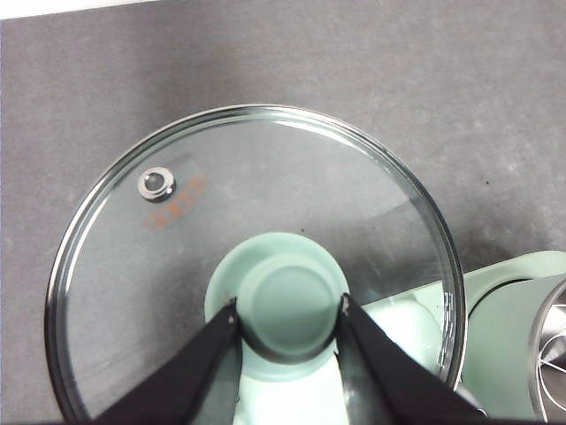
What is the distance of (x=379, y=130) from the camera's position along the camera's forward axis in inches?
17.83

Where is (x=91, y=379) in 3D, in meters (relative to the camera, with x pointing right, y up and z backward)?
(-0.070, -0.059, -0.142)

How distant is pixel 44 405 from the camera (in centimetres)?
33.4

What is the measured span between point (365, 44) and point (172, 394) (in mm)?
481

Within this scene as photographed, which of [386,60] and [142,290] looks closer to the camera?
[142,290]

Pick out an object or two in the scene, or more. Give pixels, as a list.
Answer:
- glass lid [177, 230]

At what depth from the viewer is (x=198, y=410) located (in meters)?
0.080

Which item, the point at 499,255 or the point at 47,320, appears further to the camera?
the point at 499,255

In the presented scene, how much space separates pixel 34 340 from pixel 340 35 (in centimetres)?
44.3

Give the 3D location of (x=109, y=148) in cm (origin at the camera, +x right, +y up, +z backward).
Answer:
(-17.8, 6.4, -39.7)

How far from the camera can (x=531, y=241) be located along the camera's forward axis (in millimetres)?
449

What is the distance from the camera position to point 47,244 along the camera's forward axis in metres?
0.366

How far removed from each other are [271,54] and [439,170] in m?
0.230

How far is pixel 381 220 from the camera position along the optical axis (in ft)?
1.381

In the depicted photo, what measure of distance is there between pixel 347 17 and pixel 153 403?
503 mm

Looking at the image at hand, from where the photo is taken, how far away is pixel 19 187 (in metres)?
0.374

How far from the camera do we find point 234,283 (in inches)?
4.76

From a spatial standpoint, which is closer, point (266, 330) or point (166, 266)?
point (266, 330)
